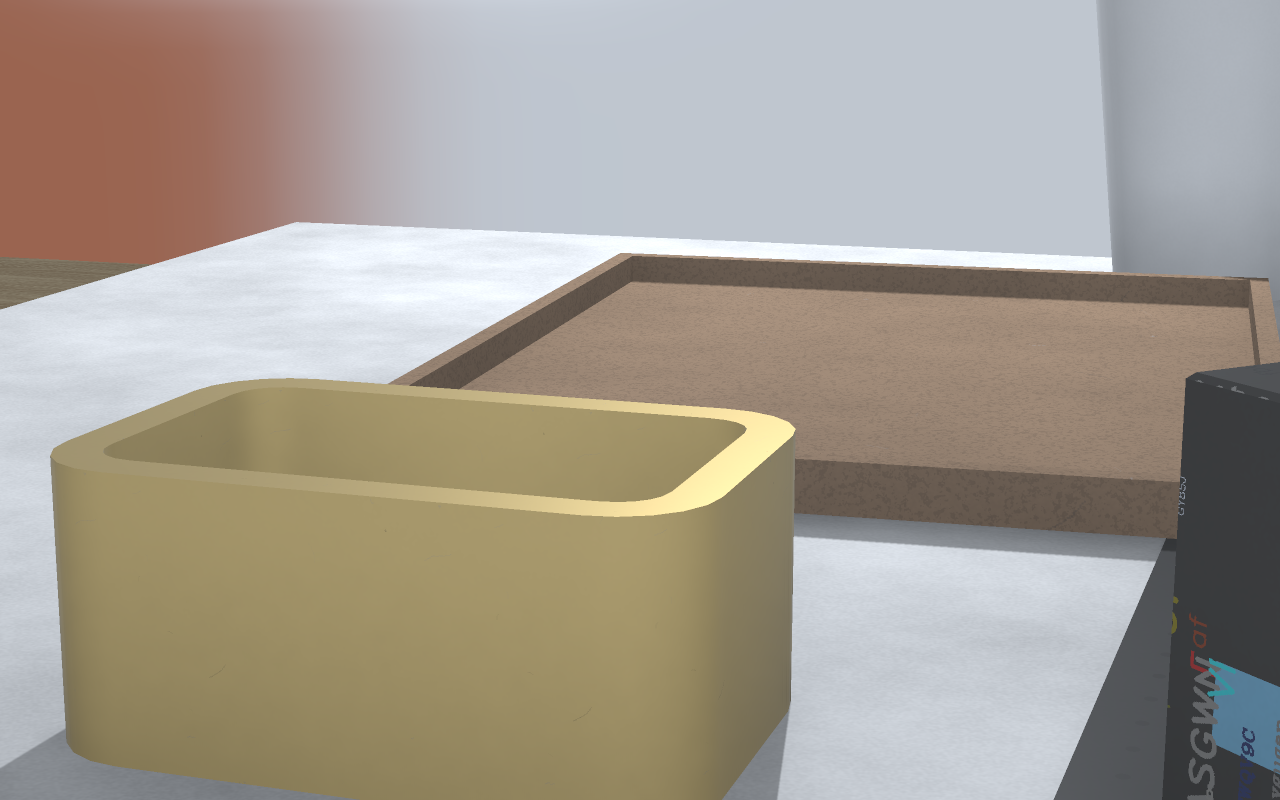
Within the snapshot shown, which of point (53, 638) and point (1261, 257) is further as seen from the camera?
point (1261, 257)

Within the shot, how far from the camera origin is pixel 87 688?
30.3 centimetres

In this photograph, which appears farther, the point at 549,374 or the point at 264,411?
the point at 549,374

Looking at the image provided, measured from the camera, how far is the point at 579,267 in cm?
74.4

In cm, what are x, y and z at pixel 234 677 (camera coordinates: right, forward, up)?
(-5.4, 29.4, -3.7)

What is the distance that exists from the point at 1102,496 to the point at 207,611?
0.615 ft

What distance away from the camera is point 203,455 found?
33.6cm

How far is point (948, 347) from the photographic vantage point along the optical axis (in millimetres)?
579

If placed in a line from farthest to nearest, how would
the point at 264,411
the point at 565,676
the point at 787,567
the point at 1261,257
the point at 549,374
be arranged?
the point at 1261,257 > the point at 549,374 > the point at 264,411 > the point at 787,567 > the point at 565,676

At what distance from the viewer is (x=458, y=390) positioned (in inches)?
13.63

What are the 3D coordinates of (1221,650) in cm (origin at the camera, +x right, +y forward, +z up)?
(6.7, 25.2, -2.9)

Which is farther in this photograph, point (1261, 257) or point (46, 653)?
point (1261, 257)

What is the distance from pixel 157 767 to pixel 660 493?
84 millimetres

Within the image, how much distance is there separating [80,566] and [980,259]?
0.508 m

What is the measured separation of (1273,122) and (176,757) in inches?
18.02

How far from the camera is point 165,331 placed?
62.6 cm

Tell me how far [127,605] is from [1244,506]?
148mm

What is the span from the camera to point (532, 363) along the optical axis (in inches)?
21.93

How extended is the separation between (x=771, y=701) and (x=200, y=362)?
0.998 feet

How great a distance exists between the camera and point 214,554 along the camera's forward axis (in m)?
0.291

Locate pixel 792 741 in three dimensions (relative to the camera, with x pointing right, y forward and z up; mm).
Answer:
(22, 313, -49)

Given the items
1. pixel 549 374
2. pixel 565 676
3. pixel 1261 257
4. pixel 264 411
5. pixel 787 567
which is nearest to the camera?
pixel 565 676

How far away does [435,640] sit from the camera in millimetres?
284
